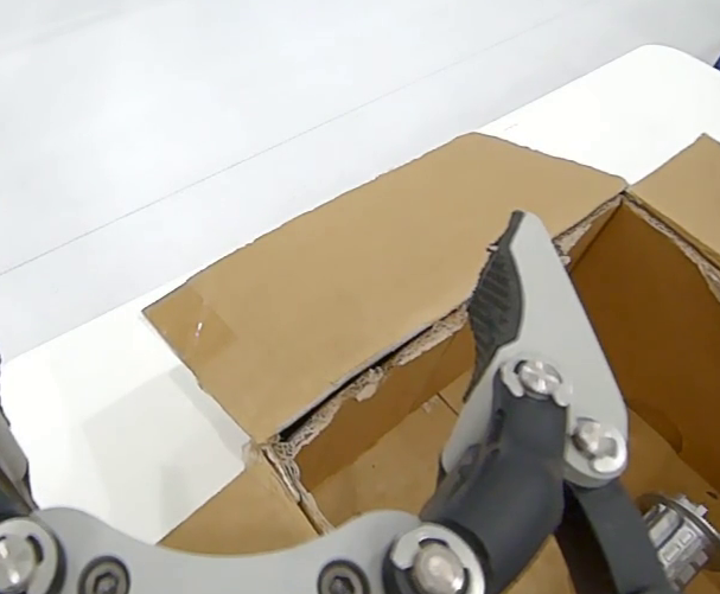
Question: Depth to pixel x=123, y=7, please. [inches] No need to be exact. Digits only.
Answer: 71

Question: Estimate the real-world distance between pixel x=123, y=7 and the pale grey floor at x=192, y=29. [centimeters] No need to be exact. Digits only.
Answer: 30

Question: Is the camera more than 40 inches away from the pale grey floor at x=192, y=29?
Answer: yes

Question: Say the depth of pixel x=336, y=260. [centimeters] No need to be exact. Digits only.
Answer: 35

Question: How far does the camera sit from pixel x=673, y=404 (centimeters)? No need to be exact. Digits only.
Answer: 49

